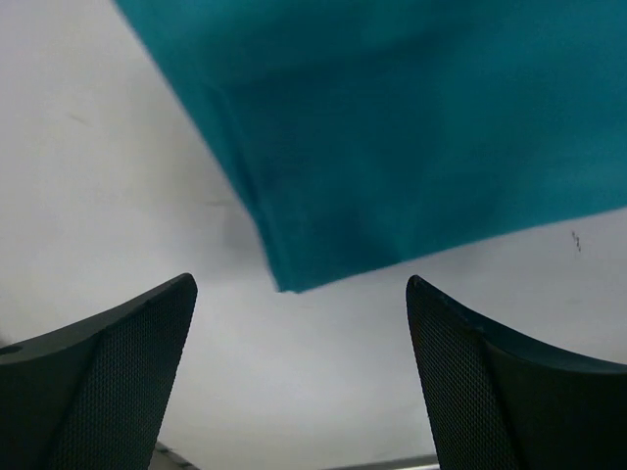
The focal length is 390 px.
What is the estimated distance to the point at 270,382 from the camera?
0.759ft

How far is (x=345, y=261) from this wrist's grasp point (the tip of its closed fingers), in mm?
28

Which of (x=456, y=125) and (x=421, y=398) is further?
(x=421, y=398)

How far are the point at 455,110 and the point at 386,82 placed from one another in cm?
2.4

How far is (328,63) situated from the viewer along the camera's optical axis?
0.390 ft

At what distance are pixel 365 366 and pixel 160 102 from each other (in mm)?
167

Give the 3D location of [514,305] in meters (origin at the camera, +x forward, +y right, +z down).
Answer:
(0.178, 0.095, 0.033)

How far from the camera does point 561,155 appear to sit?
0.131 metres

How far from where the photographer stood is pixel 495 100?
4.78 inches

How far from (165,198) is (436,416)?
12.6 cm

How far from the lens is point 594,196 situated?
0.457 feet

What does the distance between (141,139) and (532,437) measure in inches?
5.66

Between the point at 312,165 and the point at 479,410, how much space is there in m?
0.094

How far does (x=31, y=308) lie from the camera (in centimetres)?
20.7

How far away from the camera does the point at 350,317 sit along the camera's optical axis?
190 millimetres

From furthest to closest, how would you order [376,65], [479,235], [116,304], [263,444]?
[263,444]
[116,304]
[479,235]
[376,65]

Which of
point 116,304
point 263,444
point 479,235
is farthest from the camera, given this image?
point 263,444

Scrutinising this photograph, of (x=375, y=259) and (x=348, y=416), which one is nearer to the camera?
(x=375, y=259)

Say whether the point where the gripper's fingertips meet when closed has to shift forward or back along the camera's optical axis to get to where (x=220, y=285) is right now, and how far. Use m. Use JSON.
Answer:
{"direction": "forward", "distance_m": 0.035}

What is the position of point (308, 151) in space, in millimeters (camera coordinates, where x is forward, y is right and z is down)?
(138, -2, -30)

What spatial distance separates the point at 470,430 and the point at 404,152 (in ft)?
0.289

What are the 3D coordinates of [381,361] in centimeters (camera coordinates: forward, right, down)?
(21.0, 3.8, 7.0)

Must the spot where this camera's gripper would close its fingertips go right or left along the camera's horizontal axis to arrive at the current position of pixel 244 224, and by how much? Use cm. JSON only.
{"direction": "left", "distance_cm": 2.2}

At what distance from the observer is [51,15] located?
0.384ft

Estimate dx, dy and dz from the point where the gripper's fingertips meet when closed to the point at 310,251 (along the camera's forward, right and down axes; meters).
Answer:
(0.017, 0.005, -0.010)

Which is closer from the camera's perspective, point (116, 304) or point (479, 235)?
point (479, 235)

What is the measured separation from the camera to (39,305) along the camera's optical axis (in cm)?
20.4
